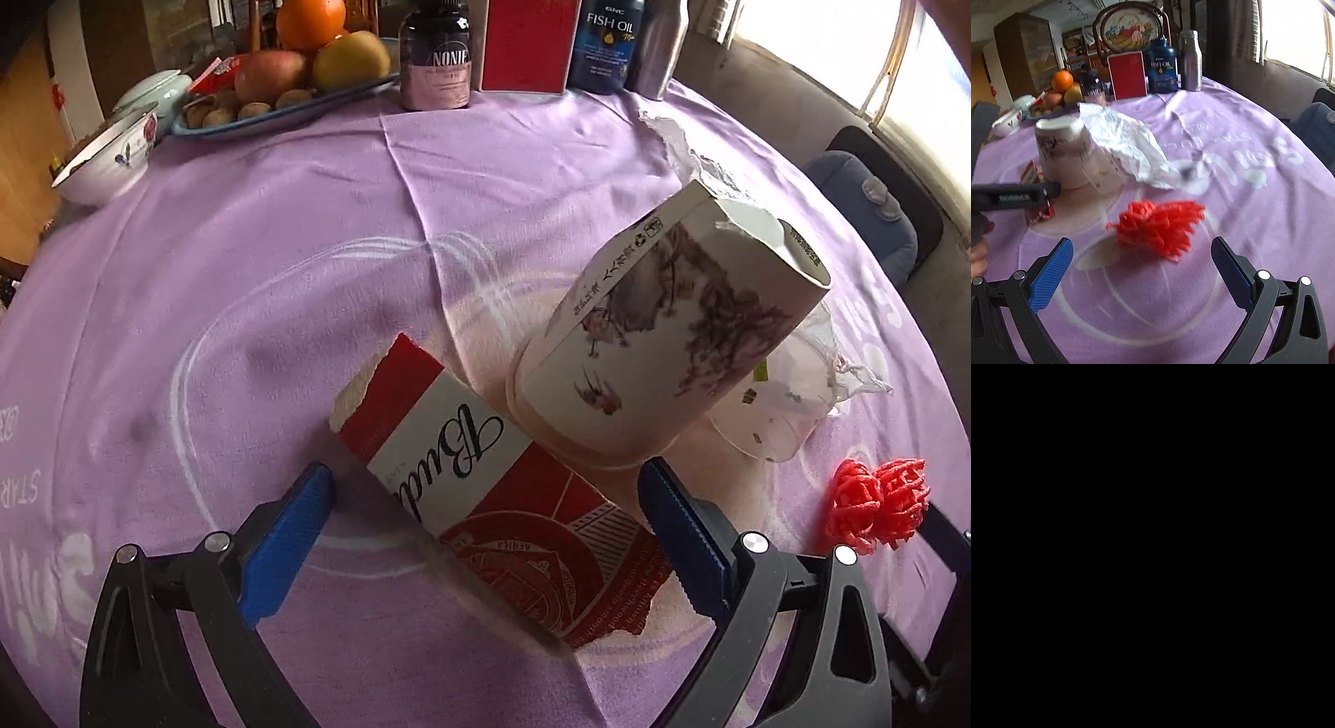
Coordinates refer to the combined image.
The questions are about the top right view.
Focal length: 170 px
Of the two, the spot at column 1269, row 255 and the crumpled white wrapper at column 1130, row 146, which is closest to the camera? spot at column 1269, row 255
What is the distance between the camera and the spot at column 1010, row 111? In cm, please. 46.3
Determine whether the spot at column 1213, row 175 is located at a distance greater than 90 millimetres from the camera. Yep.
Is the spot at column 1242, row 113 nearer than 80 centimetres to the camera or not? Yep.
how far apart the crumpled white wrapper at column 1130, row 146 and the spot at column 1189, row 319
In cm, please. 18.2
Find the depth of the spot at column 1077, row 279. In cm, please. 12.5
